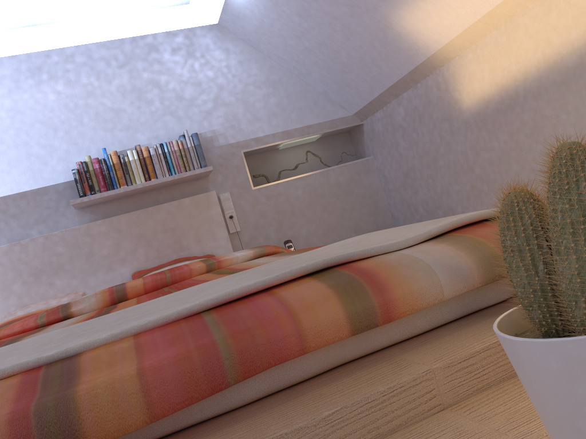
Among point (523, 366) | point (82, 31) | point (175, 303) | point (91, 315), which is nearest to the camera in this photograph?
point (523, 366)

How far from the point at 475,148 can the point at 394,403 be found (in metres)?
2.54

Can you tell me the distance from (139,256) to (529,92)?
2.48 m

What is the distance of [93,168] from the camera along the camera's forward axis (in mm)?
3251

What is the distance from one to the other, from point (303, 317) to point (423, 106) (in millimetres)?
2820

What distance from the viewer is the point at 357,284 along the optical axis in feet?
2.43

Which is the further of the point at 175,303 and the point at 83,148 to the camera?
the point at 83,148

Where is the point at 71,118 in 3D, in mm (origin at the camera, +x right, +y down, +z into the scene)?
(-1485, -678, 3408)

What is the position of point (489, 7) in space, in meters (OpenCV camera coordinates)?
(0.94, -1.01, 2.42)

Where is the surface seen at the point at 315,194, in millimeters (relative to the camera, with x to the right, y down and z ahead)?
(167, -189, 3849)

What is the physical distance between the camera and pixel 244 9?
3.44 metres

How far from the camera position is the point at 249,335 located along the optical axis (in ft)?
2.17

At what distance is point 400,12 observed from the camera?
9.00 ft

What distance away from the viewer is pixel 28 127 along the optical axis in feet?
10.9

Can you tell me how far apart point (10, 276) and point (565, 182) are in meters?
3.36

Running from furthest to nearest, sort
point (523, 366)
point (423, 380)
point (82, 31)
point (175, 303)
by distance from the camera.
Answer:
point (82, 31) → point (175, 303) → point (423, 380) → point (523, 366)

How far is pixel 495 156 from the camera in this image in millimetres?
2769

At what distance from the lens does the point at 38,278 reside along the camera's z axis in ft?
10.3

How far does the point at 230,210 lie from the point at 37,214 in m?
1.25

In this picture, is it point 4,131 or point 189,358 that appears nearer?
point 189,358

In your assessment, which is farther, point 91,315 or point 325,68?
point 325,68

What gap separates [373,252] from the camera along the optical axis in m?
0.87

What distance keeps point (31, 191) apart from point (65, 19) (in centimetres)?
119
